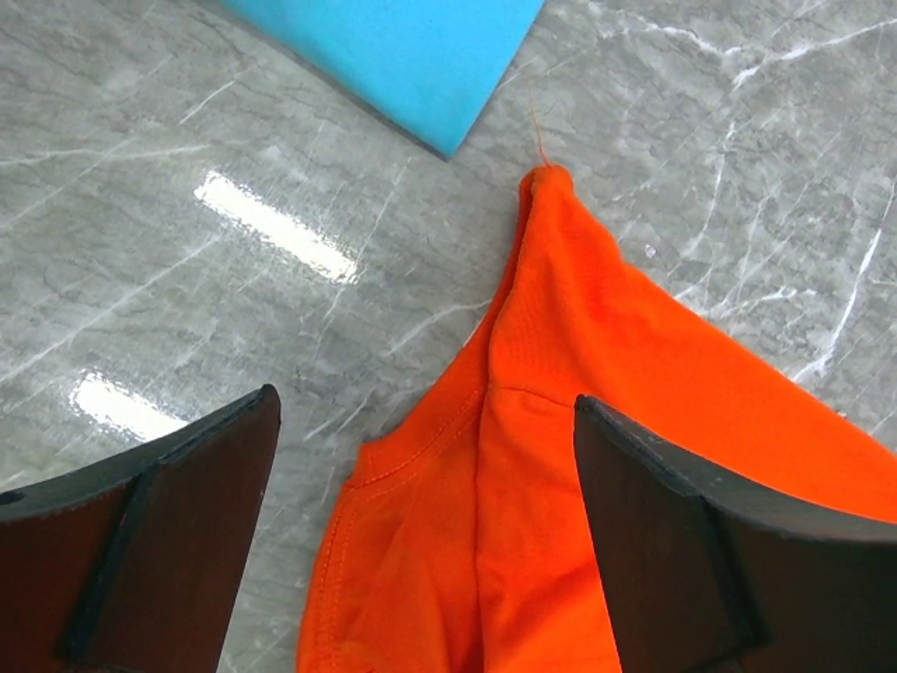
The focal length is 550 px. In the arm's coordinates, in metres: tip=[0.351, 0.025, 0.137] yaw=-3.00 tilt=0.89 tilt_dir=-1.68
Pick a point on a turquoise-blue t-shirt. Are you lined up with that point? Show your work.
Turquoise-blue t-shirt: pixel (407, 56)
Going straight down, the gripper lands at: (361, 369)
Offset right in the image ≈ 0.015 m
Offset up in the image ≈ 0.142 m
Image right, in the arm's axes = (cos(yaw), sin(yaw)) = (cos(-3.00), sin(-3.00)) = (-0.990, -0.141)
Image up, in the arm's axes = (-sin(yaw), cos(yaw)) = (0.141, -0.990)
Move = offset right * image right + offset up * image up = 0.015 * (-0.990, -0.141) + 0.142 * (0.141, -0.990) = (0.005, -0.143) m
New position = tip + move = (0.351, 0.025) + (0.005, -0.143) = (0.356, -0.118) m
Length of the move = sqrt(0.005^2 + (-0.143)^2) = 0.143 m
Lined up (within 0.02 m)? 0.143 >= 0.02, so no
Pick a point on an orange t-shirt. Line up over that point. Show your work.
Orange t-shirt: pixel (536, 484)
Going straight down, the gripper lands at: (361, 369)
Offset right in the image ≈ 0.090 m
Offset up in the image ≈ -0.060 m
Image right, in the arm's axes = (cos(yaw), sin(yaw)) = (cos(-3.00), sin(-3.00)) = (-0.990, -0.141)
Image up, in the arm's axes = (-sin(yaw), cos(yaw)) = (0.141, -0.990)
Move = offset right * image right + offset up * image up = 0.090 * (-0.990, -0.141) + (-0.060) * (0.141, -0.990) = (-0.098, 0.047) m
New position = tip + move = (0.351, 0.025) + (-0.098, 0.047) = (0.253, 0.072) m
Length of the move = sqrt((-0.098)^2 + 0.047^2) = 0.109 m
Lined up to begin with (within 0.02 m)? 0.109 >= 0.02, so no
